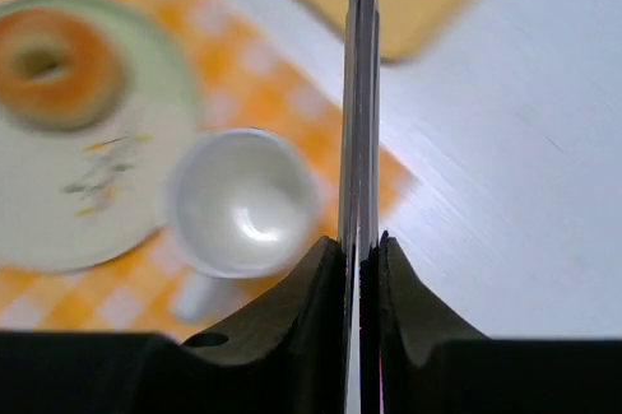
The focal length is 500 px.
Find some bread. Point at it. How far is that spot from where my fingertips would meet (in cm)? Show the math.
Where the fingertips would meet: pixel (359, 249), depth ≈ 14.9 cm
Bread: pixel (46, 65), depth ≈ 34.9 cm
Ahead = object depth - fingertip depth = 34.9 - 14.9 = 20.0 cm
Right of the fingertips ≈ -23.0 cm
Down from the fingertips ≈ -10.7 cm
Straight-line distance = sqrt(ahead^2 + right^2 + down^2) = sqrt(20.0^2 + (-23.0)^2 + (-10.7)^2) = 32.3 cm
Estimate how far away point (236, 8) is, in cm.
39.7
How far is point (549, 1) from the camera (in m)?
0.414
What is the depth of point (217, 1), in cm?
39.1
